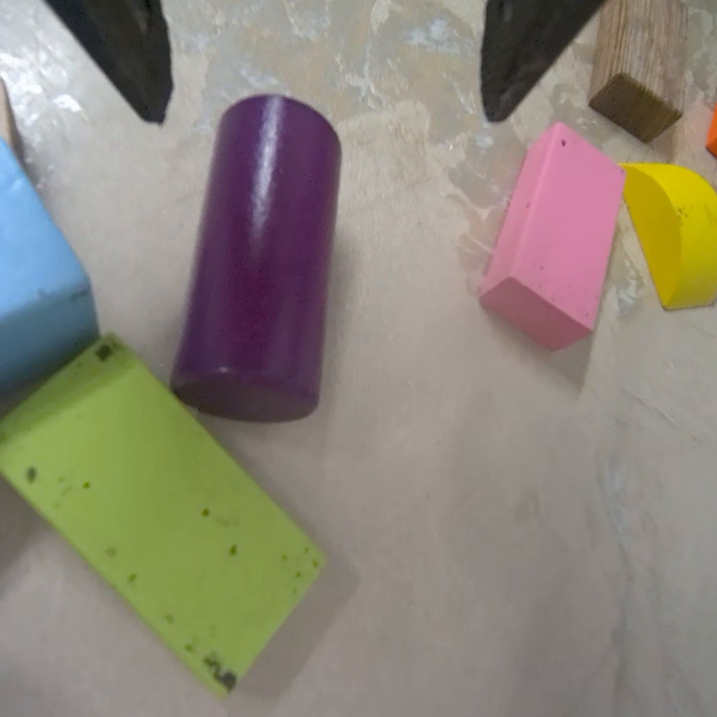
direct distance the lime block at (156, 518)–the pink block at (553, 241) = 12.4 cm
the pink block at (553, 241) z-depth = 14.8 cm
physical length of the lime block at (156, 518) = 6.0 cm
